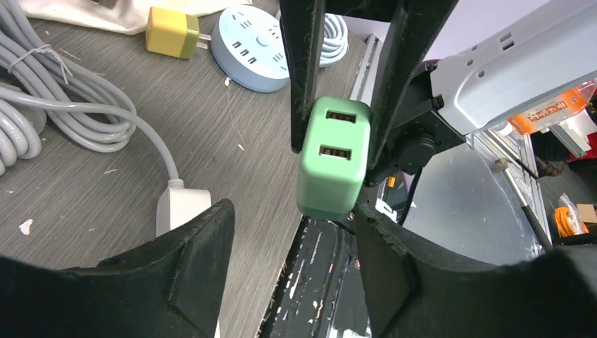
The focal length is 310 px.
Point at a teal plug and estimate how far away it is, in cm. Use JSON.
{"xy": [332, 169], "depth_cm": 11.2}
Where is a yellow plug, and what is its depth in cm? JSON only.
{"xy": [172, 35], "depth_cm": 29.3}
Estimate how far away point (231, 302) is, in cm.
26.0
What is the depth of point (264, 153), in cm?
33.9
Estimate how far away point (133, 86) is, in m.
0.285
